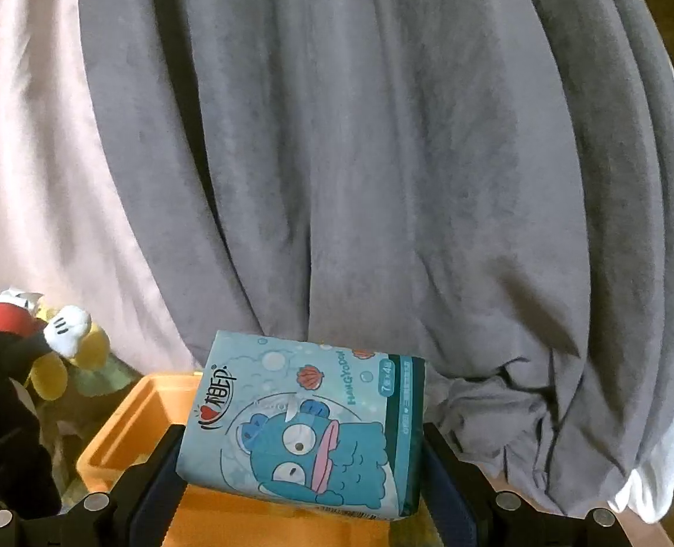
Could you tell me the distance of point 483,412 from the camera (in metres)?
0.41

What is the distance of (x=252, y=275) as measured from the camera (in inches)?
15.07

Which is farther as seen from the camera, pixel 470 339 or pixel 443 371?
pixel 443 371

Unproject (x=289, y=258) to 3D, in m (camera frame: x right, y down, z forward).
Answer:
(-0.051, -0.016, 0.388)

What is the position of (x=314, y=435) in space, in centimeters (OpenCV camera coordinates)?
(-0.5, 4.2, 8.9)

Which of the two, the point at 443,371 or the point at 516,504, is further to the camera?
the point at 443,371

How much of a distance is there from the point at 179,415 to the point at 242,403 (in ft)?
1.24

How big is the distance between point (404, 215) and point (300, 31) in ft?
0.71

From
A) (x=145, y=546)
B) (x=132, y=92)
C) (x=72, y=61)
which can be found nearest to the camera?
(x=145, y=546)

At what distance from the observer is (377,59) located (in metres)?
0.30

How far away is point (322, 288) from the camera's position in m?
0.38

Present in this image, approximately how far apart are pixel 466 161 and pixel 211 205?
260mm

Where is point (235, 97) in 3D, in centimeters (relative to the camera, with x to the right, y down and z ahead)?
(-9.4, -17.7, 31.9)

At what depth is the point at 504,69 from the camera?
26.6cm

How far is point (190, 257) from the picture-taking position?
0.36 metres

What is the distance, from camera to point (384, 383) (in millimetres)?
99

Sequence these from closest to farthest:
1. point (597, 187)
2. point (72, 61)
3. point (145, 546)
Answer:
1. point (145, 546)
2. point (597, 187)
3. point (72, 61)

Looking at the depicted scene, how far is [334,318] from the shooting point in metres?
0.39

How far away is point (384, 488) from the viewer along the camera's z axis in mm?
81

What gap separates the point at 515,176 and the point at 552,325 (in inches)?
6.37

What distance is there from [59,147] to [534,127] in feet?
1.76

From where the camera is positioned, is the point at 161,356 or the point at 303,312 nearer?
the point at 303,312
